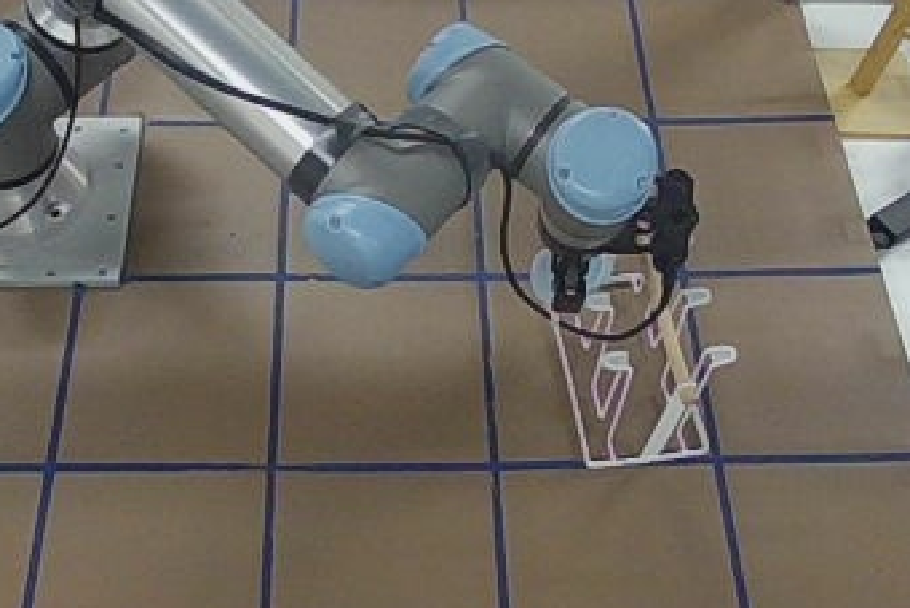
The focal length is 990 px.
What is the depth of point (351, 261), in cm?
67.7
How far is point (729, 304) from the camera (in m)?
1.16
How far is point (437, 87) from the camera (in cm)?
72.5
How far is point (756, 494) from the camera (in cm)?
103.9
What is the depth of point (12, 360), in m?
1.12
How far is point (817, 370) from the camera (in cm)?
111.1
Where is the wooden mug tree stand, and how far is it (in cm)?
(881, 84), 139.6 cm
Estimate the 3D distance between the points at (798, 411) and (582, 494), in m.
0.27
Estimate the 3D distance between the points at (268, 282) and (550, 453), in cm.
38.5
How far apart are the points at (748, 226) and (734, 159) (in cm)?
10.2
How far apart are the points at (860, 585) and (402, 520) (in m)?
0.46
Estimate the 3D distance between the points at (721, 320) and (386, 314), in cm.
38.8
